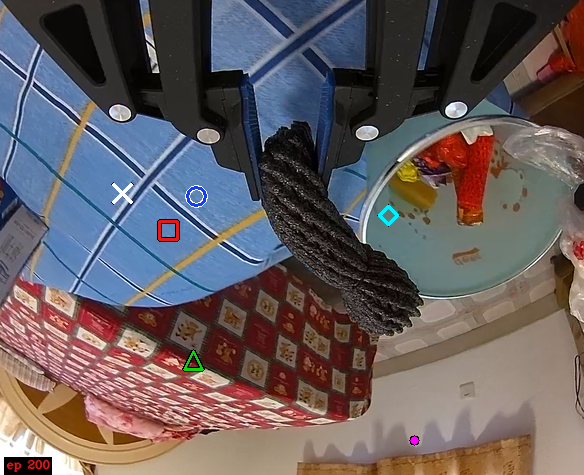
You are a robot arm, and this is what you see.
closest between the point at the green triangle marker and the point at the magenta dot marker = The point at the green triangle marker
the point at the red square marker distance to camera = 252 mm
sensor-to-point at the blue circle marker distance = 222 mm
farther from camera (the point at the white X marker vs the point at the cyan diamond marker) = The point at the cyan diamond marker
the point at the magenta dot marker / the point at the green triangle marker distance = 1460 mm
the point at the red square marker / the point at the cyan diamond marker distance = 256 mm
